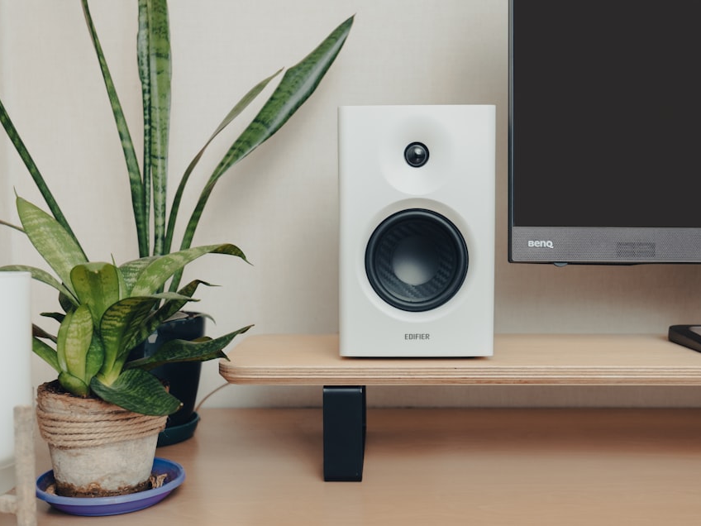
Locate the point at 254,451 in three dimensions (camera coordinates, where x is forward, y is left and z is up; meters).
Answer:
(0.74, 0.12, -0.23)

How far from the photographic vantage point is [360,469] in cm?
65

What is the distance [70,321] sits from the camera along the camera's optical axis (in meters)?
0.54

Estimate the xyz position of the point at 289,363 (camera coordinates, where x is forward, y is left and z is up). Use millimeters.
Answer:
(655, 65, -108)

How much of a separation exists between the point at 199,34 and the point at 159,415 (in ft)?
2.10

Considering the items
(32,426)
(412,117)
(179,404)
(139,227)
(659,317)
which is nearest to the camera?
(32,426)

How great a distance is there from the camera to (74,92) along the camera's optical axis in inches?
37.7

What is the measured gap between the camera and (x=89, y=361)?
549 millimetres

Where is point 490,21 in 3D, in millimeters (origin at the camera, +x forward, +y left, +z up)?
(939, -217, 375)

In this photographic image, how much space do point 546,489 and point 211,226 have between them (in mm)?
608

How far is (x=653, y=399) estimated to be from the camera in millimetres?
946

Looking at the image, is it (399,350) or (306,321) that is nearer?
(399,350)

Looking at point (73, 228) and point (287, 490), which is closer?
point (287, 490)

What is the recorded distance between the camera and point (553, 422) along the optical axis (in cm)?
87

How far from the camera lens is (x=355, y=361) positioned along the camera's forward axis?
0.67m

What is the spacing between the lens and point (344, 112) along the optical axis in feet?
2.17

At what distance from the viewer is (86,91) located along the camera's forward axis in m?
0.96

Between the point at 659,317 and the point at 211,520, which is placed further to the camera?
the point at 659,317

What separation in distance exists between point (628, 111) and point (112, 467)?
0.72 metres

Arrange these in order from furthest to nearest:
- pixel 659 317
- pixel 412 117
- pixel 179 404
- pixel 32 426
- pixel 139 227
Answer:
pixel 659 317 > pixel 139 227 > pixel 412 117 > pixel 179 404 > pixel 32 426

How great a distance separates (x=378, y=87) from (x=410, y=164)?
1.04 ft

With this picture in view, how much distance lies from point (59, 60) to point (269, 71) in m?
0.33

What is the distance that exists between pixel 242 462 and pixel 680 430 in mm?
589
